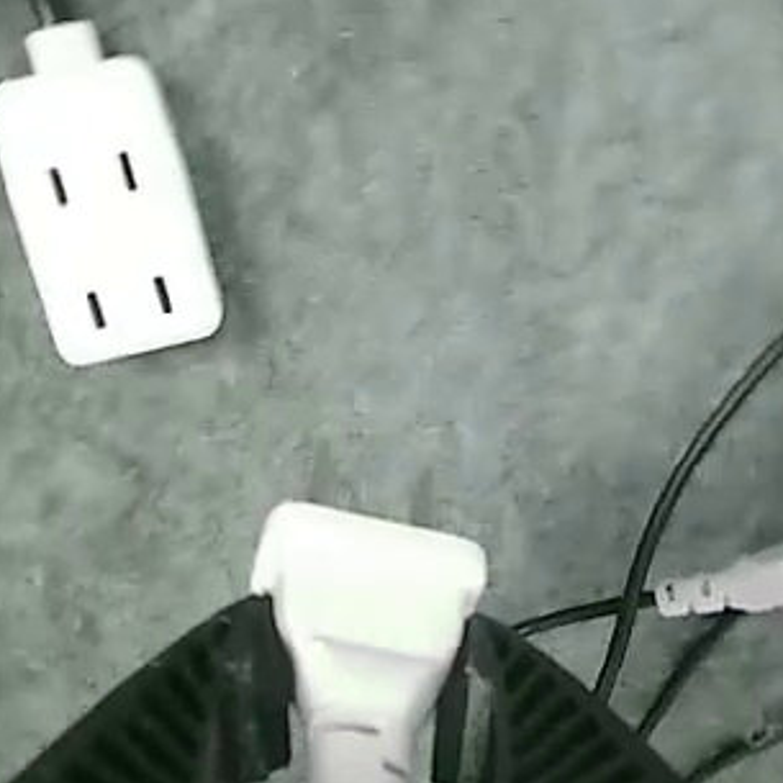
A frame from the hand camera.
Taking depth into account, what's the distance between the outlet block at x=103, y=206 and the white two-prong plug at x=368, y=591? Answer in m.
0.106

